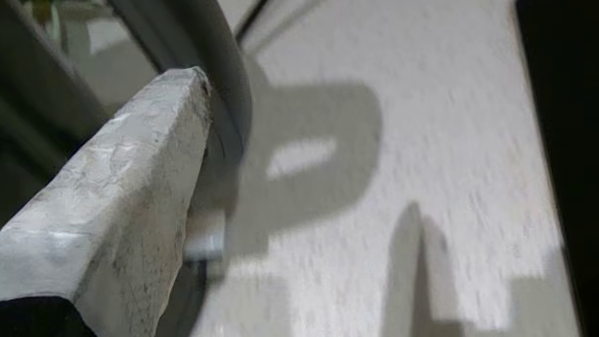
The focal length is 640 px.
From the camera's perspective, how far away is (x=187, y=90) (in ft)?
0.381

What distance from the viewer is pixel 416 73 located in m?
0.360

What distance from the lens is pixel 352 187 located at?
1.089ft

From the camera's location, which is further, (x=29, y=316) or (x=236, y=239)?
(x=236, y=239)

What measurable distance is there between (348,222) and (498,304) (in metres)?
0.083

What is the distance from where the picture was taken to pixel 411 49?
36.9 cm

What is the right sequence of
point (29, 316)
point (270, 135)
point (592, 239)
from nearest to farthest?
point (29, 316)
point (592, 239)
point (270, 135)

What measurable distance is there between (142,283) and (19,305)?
0.069ft

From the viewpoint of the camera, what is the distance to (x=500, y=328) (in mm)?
279

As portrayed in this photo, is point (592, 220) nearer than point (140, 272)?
No

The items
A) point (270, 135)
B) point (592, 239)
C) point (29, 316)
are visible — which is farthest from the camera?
point (270, 135)

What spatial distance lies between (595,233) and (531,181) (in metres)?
0.040

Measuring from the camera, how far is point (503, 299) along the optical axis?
0.285 meters

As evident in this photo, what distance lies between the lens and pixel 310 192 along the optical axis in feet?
1.103

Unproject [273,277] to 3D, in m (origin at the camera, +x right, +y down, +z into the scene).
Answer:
(-0.011, 0.052, 0.316)

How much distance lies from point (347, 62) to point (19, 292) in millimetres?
311

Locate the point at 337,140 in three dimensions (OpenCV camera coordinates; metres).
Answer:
(0.022, -0.015, 0.349)

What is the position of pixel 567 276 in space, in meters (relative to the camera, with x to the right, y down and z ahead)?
(0.123, 0.050, 0.283)

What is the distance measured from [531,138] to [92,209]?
27.6 cm

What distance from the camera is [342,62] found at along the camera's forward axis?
0.375 metres

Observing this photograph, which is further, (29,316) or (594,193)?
(594,193)

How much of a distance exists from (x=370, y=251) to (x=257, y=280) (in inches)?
2.20

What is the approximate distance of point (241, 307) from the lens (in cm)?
31.3
